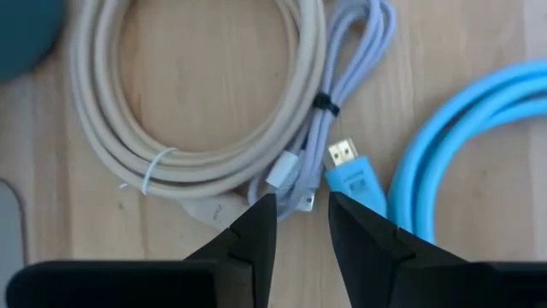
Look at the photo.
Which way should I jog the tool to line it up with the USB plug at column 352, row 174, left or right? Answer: right
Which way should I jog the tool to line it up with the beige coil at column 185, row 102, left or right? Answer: left
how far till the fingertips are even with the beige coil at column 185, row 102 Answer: Around 50 mm forward.
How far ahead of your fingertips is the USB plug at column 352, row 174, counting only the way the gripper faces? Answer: Close to 10 mm.
